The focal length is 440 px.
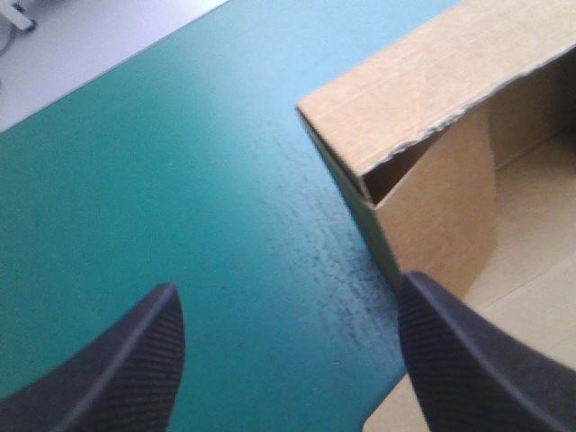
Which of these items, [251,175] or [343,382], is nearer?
[343,382]

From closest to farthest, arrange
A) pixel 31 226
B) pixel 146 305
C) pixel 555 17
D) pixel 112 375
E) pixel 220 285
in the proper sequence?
pixel 112 375, pixel 146 305, pixel 555 17, pixel 220 285, pixel 31 226

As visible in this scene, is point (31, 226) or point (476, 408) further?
point (31, 226)

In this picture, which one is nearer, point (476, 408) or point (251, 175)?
point (476, 408)

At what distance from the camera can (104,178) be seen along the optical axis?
521 millimetres

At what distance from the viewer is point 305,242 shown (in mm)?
442

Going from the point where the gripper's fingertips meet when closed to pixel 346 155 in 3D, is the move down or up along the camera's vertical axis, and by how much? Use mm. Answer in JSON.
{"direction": "up", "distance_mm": 52}

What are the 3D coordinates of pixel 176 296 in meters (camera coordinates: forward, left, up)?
(0.113, 0.027, -0.026)

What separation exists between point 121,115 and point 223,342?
299 millimetres

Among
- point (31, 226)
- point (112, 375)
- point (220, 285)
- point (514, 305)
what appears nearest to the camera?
point (112, 375)

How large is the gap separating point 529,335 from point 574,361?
0.034 meters

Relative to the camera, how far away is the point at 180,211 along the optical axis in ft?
1.592

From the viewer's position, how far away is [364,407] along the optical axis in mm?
385

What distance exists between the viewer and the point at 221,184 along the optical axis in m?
0.483

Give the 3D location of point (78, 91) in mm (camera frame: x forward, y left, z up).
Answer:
(572, 263, 131)

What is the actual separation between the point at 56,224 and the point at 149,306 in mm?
476

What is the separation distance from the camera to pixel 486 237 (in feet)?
1.187

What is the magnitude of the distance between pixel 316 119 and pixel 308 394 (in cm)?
25.9

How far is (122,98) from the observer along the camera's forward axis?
1.807ft

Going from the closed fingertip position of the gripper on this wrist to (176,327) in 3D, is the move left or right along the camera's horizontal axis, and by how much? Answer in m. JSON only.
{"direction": "left", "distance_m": 0.029}

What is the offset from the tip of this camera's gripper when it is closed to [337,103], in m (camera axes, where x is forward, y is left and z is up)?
(0.151, -0.031, 0.086)

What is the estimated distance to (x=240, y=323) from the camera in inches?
17.01

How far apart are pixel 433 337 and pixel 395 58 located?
0.218 meters

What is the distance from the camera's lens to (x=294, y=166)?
0.470 m

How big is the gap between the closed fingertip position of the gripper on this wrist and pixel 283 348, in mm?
316

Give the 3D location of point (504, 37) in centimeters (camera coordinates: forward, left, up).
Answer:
(24.4, -11.9, 8.5)

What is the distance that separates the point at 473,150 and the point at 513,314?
171 millimetres
